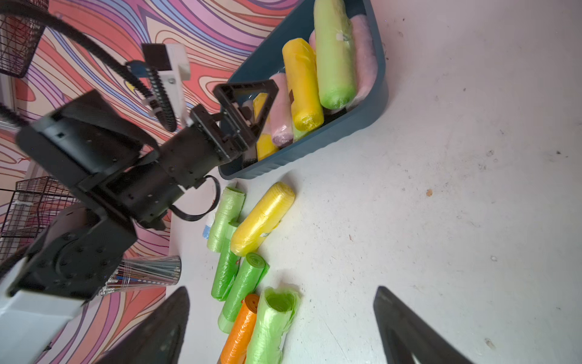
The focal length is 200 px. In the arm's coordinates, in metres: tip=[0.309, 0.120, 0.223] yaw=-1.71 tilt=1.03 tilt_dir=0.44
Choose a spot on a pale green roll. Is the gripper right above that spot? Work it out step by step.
Pale green roll: at (334, 41)
Where the gripper would land: (402, 275)
Gap right in the image: about -0.011 m
Gap up in the image: about 0.267 m
Image right, in the arm's axes = (cos(yaw), sin(yaw)) = (cos(-1.71), sin(-1.71)) = (-0.139, -0.990)
Image up, in the arm's axes = (-sin(yaw), cos(yaw)) = (0.990, -0.139)
Move = gap right * image right + gap up * image up = -0.011 * (-0.139, -0.990) + 0.267 * (0.990, -0.139) = (0.266, -0.026) m
Target = tip + move = (0.309, 0.120) + (0.266, -0.026) = (0.575, 0.094) m
Length of the move = sqrt(0.266^2 + (-0.026)^2) = 0.267 m
Lined up (within 0.02 m)? 0.267 >= 0.02, so no
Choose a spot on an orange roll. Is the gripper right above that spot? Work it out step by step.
Orange roll: at (237, 352)
Where the gripper would land: (402, 275)
Gap right in the image: about -0.274 m
Gap up in the image: about -0.128 m
Image right, in the arm's axes = (cos(yaw), sin(yaw)) = (cos(-1.71), sin(-1.71)) = (-0.139, -0.990)
Image up, in the arm's axes = (-sin(yaw), cos(yaw)) = (0.990, -0.139)
Move = gap right * image right + gap up * image up = -0.274 * (-0.139, -0.990) + (-0.128) * (0.990, -0.139) = (-0.089, 0.289) m
Target = tip + move = (0.309, 0.120) + (-0.089, 0.289) = (0.220, 0.409) m
Length of the move = sqrt((-0.089)^2 + 0.289^2) = 0.302 m
Lined up (within 0.02 m)? 0.302 >= 0.02, so no
